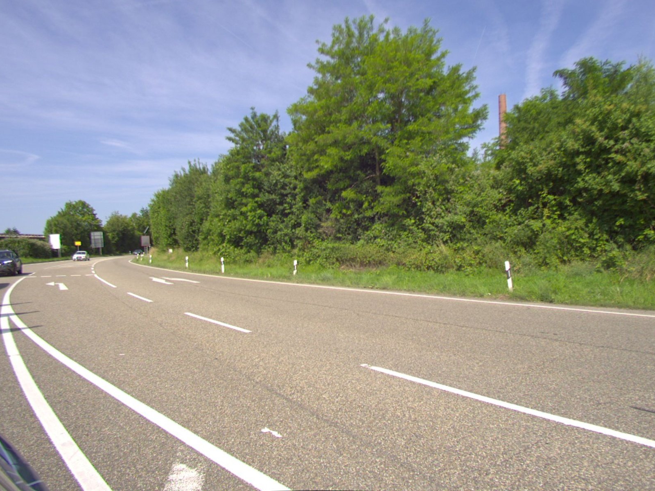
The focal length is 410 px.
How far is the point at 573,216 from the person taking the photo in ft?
44.3

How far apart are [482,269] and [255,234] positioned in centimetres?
1823

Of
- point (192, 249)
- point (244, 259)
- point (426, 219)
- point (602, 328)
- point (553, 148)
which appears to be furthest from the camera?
point (192, 249)

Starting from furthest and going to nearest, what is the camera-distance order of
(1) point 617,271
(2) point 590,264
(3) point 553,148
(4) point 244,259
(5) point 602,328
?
1. (4) point 244,259
2. (3) point 553,148
3. (2) point 590,264
4. (1) point 617,271
5. (5) point 602,328

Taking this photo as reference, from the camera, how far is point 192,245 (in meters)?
42.2

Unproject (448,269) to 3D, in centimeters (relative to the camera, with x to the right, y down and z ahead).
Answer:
(466, 89, 1581)

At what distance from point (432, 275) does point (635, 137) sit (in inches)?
295

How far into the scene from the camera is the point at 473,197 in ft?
52.5

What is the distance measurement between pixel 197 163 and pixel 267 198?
23317 millimetres

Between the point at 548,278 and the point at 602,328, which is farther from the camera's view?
the point at 548,278

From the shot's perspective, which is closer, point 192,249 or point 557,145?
point 557,145

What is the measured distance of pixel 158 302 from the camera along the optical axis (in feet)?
39.3

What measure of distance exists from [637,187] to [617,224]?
1.66 m

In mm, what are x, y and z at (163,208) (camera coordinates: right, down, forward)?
(-20178, -4406, 49993)

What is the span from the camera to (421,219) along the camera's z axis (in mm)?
19309

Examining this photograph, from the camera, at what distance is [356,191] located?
828 inches

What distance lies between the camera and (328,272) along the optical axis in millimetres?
19503

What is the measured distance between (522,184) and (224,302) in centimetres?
1124

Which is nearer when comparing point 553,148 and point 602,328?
point 602,328

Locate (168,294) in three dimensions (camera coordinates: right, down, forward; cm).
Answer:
(-563, 167, 1440)

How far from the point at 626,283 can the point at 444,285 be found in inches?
191

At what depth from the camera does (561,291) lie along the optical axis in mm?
11236

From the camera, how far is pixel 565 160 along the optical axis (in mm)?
13709
